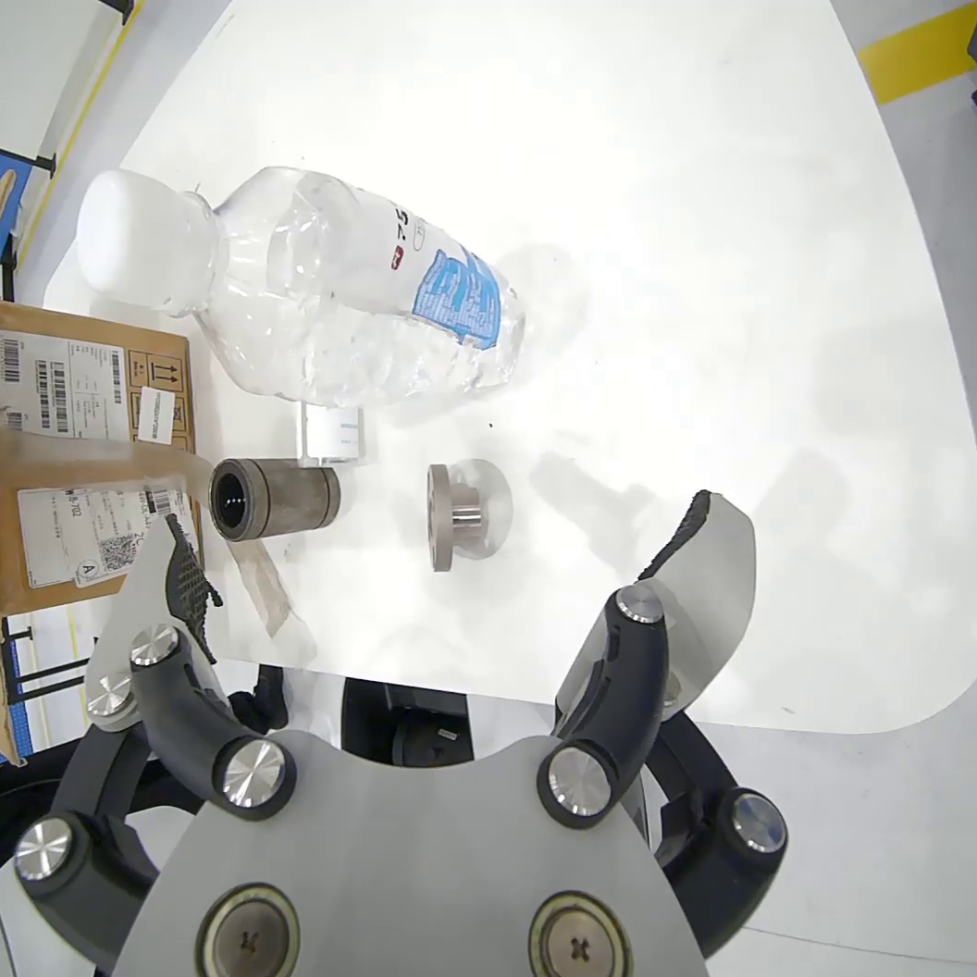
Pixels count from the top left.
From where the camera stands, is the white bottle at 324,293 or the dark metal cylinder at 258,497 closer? The white bottle.
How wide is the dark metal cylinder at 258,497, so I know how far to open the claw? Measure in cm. Approx. 4.6 cm.
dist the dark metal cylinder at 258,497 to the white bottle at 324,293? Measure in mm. Approx. 158 mm.
